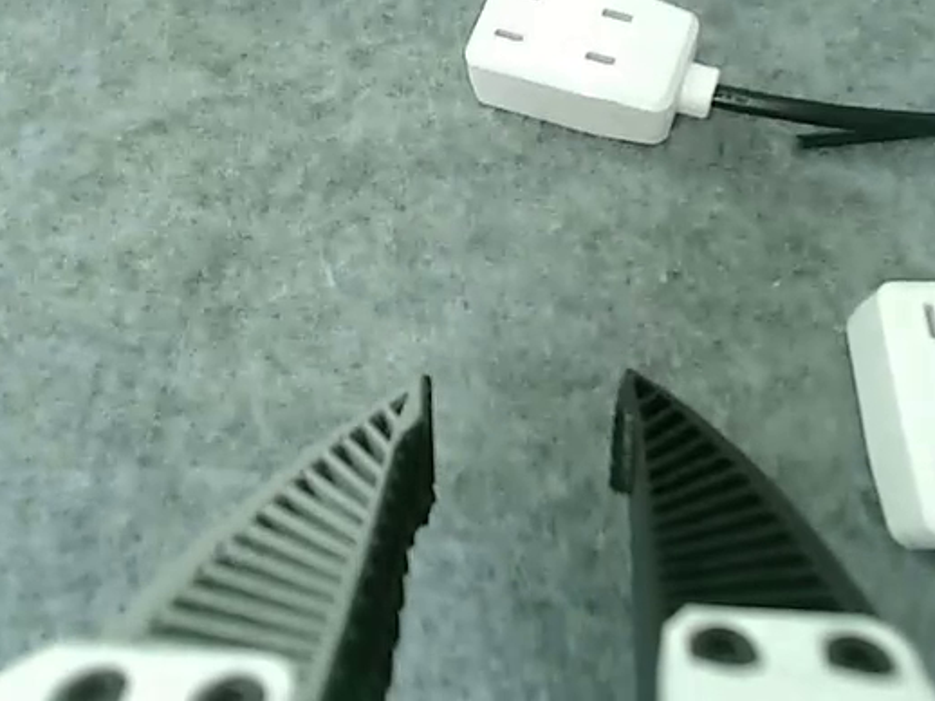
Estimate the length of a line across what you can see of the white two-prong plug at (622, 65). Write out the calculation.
Real size ≈ 5.6 cm
Opposite edges: (476, 26), (713, 89)
Apparent size = √((713 - 476)² + (89 - 26)²) = 245 px
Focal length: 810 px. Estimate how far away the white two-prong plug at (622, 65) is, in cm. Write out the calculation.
Distance = focal length × real size / apparent size = 810 × 5.6 / 245 = 18.5 cm
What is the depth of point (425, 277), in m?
0.183
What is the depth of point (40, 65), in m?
0.209
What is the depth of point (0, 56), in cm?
21.0
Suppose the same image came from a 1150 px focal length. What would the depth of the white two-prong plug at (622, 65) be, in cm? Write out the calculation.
Distance = focal length × real size / apparent size = 1150 × 5.6 / 245 = 26.3 cm
